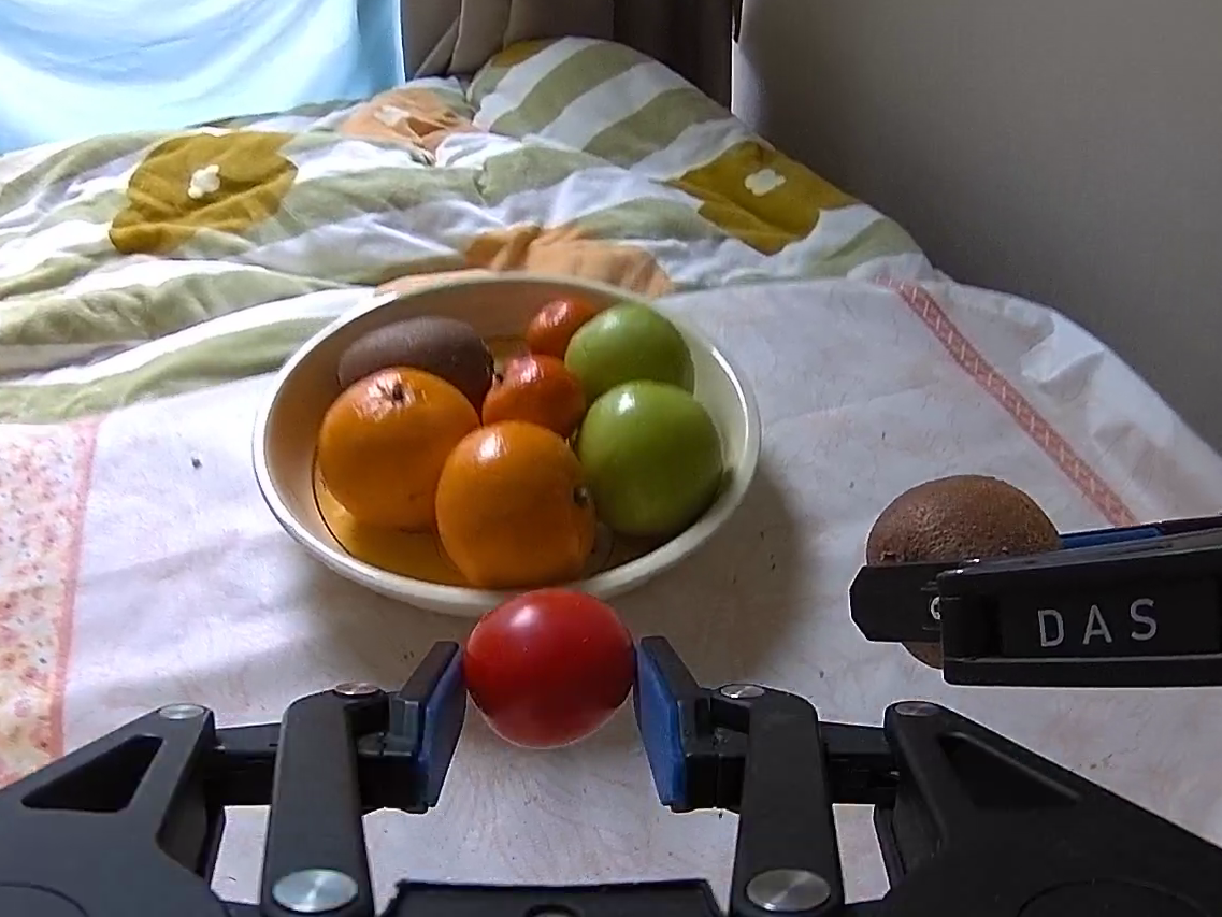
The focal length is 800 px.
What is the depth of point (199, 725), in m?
0.091
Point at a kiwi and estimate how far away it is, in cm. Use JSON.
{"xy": [961, 515], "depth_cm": 17.4}
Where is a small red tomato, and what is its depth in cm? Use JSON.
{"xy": [549, 661], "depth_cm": 13.7}
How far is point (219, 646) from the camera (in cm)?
26.7
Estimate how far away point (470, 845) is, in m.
0.219
